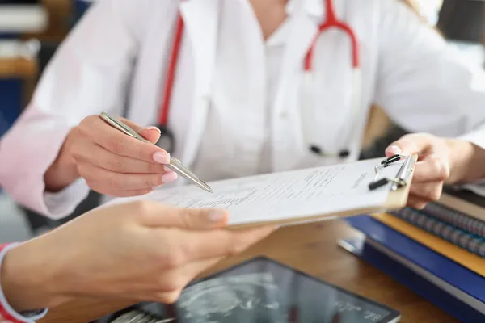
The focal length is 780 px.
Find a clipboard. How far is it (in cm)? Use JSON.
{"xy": [301, 194], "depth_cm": 74.6}
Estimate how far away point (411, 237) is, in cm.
97.8
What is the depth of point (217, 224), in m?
0.68
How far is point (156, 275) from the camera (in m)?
0.68
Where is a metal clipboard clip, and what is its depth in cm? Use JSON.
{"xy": [399, 176], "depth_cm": 73.4}
